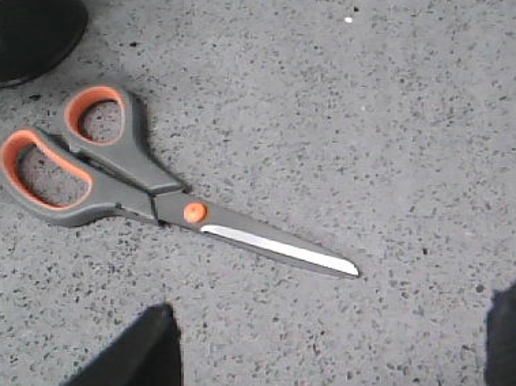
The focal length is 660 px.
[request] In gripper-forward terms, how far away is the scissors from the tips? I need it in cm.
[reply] 19.5 centimeters
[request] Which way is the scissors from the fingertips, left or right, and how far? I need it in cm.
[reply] 9.6 centimeters to the left
